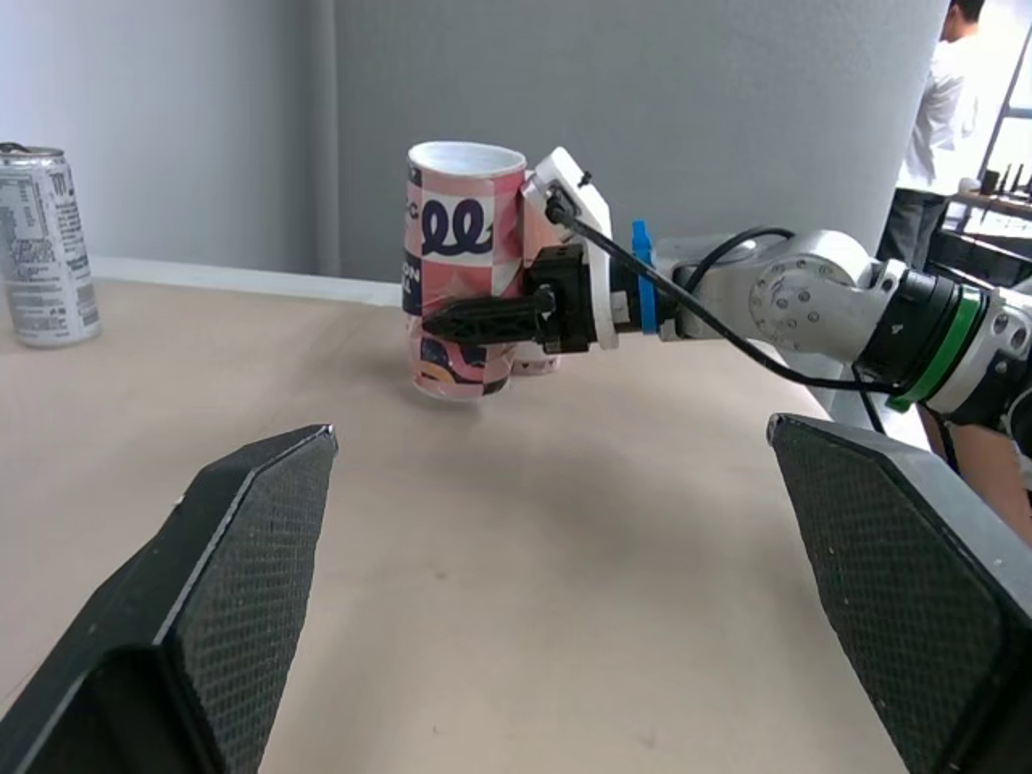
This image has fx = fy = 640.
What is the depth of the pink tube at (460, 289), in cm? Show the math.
Real span ≈ 16.2 cm
Endpoints: (455, 399), (468, 143)
Span in the image = √((468 - 455)² + (399 - 143)²) = 256 px
Depth = focal length × real span / span in the image = 640 × 16.2 / 256 = 40.5 cm
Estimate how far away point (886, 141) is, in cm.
83.1
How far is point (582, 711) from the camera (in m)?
0.222
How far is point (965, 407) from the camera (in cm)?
31.5
